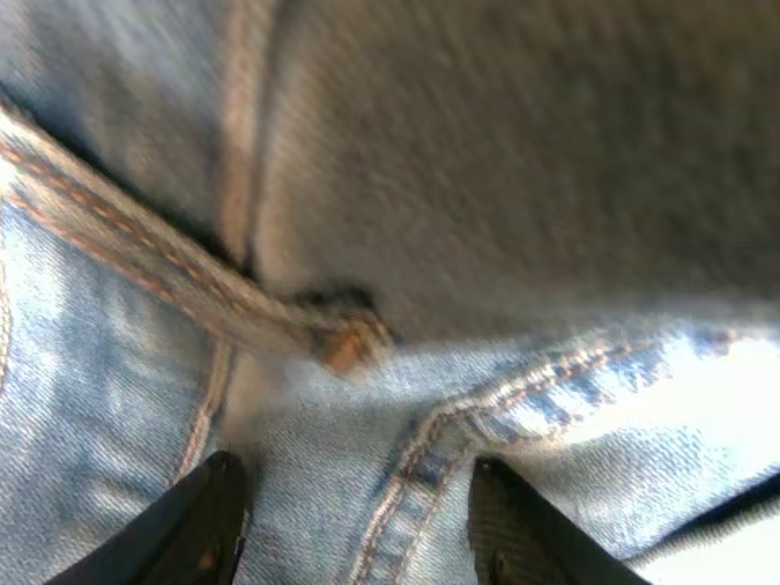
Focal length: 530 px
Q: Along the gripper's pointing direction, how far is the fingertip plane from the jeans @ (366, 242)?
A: 0.015 metres
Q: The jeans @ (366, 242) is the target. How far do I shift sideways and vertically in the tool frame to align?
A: right by 0.001 metres and up by 0.040 metres
